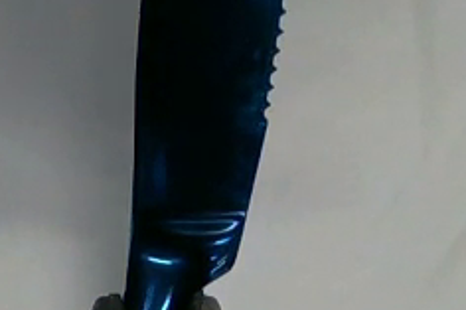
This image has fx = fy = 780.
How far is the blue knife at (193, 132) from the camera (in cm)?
11.6
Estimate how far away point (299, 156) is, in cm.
17.2
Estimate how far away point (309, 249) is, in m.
0.19
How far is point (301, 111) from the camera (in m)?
0.17
